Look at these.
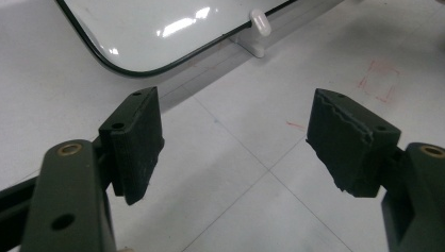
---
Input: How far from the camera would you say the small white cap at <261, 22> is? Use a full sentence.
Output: The small white cap at <261, 22> is at a depth of 18.0 centimeters.
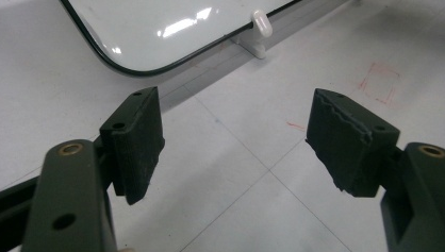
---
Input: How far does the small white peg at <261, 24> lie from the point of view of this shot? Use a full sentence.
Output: Measured from the camera, the small white peg at <261, 24> is 18.1 centimeters away.
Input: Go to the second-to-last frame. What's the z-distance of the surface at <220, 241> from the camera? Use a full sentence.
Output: The distance from the camera to the surface at <220, 241> is 12.5 centimeters.
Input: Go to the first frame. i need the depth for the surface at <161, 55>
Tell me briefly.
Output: The surface at <161, 55> sits 15.0 centimeters from the camera.
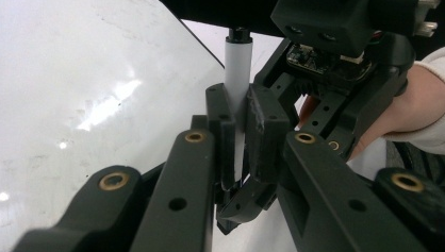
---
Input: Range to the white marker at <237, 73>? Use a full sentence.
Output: From the viewpoint of this photo, the white marker at <237, 73> is 10.2 centimeters away.
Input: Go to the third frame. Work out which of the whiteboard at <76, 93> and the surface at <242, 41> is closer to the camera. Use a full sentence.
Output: Of the whiteboard at <76, 93> and the surface at <242, 41>, the lower depth value goes to the surface at <242, 41>.
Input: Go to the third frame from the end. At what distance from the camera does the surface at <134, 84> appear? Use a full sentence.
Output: Looking through the camera, the surface at <134, 84> is about 18.1 centimeters away.
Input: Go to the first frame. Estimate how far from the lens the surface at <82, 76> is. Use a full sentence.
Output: The camera is separated from the surface at <82, 76> by 18.1 centimeters.
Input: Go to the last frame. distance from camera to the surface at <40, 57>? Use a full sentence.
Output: From the look of it, the surface at <40, 57> is 18.8 centimeters from the camera.
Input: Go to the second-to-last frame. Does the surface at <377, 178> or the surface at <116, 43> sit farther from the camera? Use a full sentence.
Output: As for the surface at <377, 178> and the surface at <116, 43>, the farther away is the surface at <116, 43>.
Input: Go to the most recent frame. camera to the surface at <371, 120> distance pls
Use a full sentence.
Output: The z-distance from the camera to the surface at <371, 120> is 12.8 centimeters.
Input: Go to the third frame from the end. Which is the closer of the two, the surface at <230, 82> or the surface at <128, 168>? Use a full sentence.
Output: Comparing how far the surface at <230, 82> and the surface at <128, 168> are from the camera, the nearer is the surface at <128, 168>.
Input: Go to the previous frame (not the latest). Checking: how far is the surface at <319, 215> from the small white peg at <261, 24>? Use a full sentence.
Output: The estimated distance from the small white peg at <261, 24> to the surface at <319, 215> is 14.2 centimeters.
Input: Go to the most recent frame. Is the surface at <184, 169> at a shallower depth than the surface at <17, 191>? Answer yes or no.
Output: yes
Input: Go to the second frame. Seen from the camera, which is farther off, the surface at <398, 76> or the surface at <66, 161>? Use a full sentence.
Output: From the camera's viewpoint, the farther of the surface at <398, 76> and the surface at <66, 161> is the surface at <398, 76>.
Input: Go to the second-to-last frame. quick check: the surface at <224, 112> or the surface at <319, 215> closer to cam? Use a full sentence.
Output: Of the two, the surface at <224, 112> and the surface at <319, 215>, the one nearest the camera is the surface at <319, 215>.
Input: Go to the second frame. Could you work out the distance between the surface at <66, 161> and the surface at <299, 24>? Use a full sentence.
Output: distance from the surface at <66, 161> to the surface at <299, 24> is roughly 24.4 centimeters
